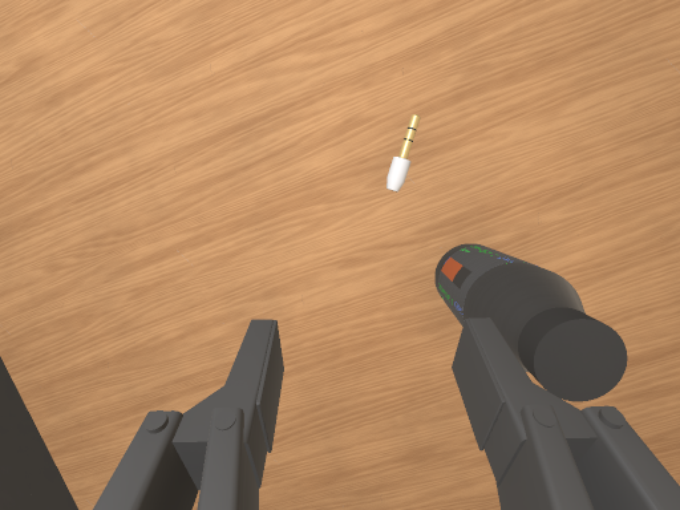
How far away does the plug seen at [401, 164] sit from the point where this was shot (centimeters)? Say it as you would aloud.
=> Twenty-three centimetres
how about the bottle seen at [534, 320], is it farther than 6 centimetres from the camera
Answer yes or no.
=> Yes
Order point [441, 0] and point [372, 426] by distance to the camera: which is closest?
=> Point [441, 0]
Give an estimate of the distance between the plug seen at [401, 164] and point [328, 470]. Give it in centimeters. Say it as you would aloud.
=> Twenty-five centimetres
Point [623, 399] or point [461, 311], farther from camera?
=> Point [623, 399]
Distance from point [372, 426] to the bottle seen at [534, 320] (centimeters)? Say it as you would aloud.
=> Nineteen centimetres
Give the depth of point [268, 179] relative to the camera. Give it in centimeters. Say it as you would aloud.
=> Twenty-five centimetres
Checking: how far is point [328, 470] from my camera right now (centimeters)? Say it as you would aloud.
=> Twenty-eight centimetres
